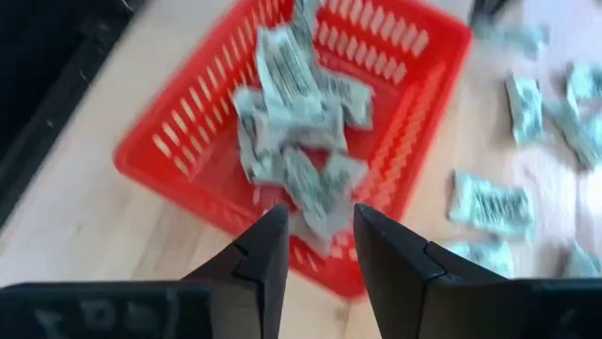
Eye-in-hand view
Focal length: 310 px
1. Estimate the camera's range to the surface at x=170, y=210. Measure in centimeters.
~16.9 centimeters
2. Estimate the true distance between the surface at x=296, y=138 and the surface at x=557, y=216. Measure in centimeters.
~17.6 centimeters
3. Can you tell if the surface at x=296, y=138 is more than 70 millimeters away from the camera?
yes
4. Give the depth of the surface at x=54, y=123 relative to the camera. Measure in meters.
~0.174 meters
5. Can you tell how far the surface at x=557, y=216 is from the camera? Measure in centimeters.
~19.6 centimeters
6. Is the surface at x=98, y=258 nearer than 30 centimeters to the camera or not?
yes
